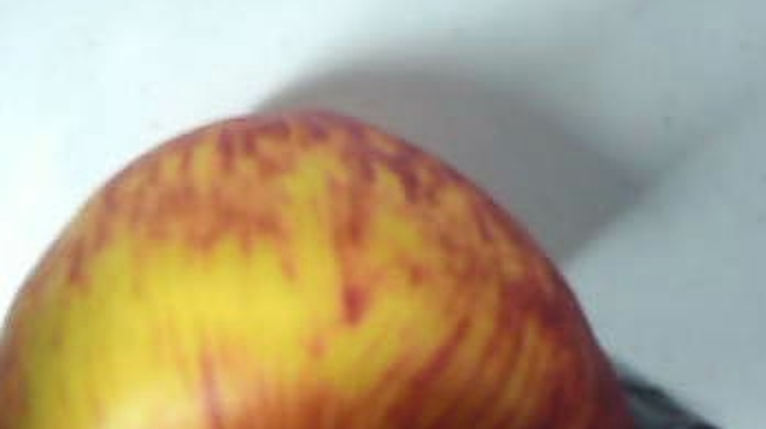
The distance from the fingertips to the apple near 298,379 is 57 mm.
